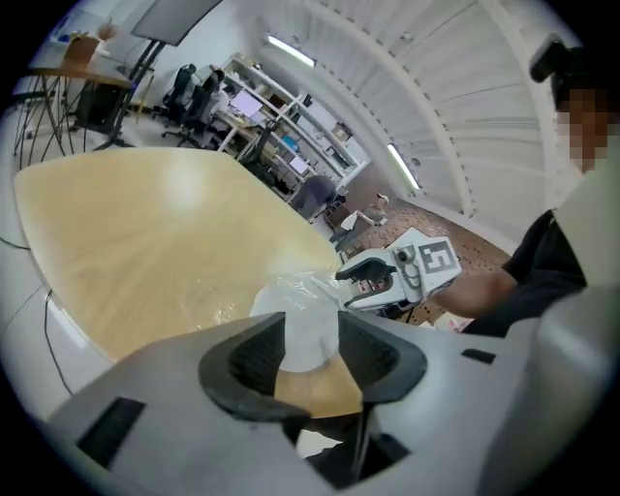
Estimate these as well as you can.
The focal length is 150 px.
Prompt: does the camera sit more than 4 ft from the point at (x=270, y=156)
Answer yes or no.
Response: Yes

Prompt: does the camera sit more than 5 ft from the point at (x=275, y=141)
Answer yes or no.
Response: Yes

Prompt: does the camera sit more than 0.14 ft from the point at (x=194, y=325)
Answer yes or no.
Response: Yes

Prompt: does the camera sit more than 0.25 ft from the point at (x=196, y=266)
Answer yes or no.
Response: Yes

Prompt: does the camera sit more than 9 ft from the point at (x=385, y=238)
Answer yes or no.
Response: Yes

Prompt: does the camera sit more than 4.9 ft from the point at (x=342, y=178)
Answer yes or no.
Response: Yes

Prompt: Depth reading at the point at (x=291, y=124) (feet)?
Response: The depth of the point at (x=291, y=124) is 8.3 ft.

